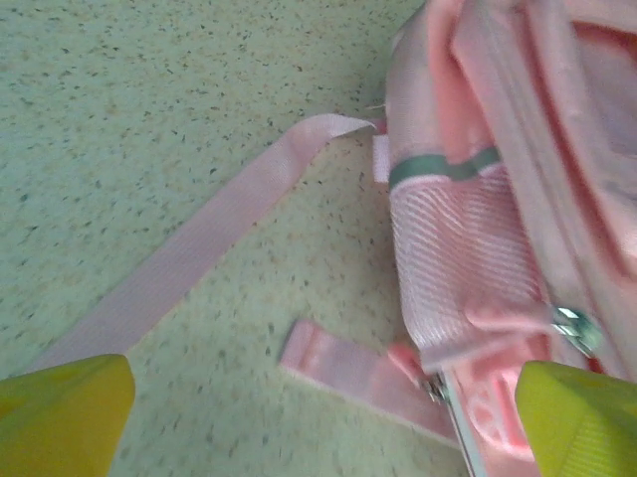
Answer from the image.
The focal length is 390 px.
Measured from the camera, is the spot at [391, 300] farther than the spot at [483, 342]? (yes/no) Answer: Yes
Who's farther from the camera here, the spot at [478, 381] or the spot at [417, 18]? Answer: The spot at [417, 18]
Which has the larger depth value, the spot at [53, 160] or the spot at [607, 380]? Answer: The spot at [53, 160]
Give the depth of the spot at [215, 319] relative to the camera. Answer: ~19.1 centimeters
